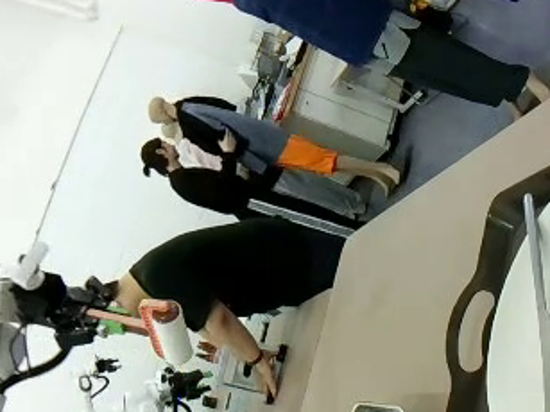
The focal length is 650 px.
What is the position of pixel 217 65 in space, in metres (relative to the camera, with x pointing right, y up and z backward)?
(-0.495, 1.171, -5.365)

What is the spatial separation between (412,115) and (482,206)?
3.49 meters

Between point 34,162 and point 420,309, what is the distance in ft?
14.85

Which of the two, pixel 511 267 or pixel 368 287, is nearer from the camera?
pixel 511 267

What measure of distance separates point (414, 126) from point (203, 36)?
6.898 ft

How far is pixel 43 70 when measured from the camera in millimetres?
4985

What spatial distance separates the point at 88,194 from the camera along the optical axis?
4.91m

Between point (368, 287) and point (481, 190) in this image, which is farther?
point (368, 287)

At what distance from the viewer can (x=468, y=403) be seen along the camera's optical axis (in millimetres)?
589

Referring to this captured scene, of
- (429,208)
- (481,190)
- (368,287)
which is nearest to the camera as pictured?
(481,190)

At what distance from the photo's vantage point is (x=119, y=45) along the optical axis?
5.18 meters

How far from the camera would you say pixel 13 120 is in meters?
4.86

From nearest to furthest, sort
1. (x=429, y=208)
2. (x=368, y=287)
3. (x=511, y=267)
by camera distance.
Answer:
(x=511, y=267), (x=429, y=208), (x=368, y=287)

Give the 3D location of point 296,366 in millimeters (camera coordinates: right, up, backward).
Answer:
(72, -589, -2351)

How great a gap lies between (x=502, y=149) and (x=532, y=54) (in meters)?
2.02

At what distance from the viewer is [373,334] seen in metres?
0.98

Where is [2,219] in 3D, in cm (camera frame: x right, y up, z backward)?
(-209.0, -7.1, -470.3)

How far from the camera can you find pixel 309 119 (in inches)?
160.13

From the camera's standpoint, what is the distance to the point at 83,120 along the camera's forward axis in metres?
5.01

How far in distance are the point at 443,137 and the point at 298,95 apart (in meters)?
0.97

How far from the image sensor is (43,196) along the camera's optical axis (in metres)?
4.80

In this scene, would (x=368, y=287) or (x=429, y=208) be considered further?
(x=368, y=287)

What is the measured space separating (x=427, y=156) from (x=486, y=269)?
299.7cm
